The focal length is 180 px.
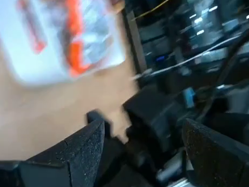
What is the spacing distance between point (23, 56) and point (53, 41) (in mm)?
48

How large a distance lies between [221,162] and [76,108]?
0.909 feet

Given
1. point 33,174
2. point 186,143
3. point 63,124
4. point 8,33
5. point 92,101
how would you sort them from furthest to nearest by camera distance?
1. point 92,101
2. point 63,124
3. point 8,33
4. point 186,143
5. point 33,174

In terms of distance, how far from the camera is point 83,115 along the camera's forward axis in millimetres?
326

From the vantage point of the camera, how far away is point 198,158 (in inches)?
3.34

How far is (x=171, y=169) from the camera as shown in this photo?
16.7 cm

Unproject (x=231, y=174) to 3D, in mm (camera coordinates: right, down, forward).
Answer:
(38, 29, 62)

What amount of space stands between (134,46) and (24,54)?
523 mm

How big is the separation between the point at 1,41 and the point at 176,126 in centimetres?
21.3

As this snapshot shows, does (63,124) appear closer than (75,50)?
No

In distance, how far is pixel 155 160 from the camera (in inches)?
6.58

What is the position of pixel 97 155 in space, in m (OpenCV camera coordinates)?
(-0.014, 0.031, 0.088)

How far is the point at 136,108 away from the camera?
0.16 meters

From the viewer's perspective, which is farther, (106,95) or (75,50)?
(106,95)

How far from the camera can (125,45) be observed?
64.2 cm

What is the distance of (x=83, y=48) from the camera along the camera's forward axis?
236 millimetres

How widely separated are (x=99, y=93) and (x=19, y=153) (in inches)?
8.56

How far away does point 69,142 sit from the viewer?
72mm

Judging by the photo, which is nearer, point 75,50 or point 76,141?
point 76,141

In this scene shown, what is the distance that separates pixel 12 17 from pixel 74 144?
0.18m

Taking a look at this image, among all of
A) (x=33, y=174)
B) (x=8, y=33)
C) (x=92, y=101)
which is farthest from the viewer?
(x=92, y=101)

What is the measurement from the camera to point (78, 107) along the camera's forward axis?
320 mm

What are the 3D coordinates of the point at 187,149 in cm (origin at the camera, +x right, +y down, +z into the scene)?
(3.5, 3.1, 9.6)
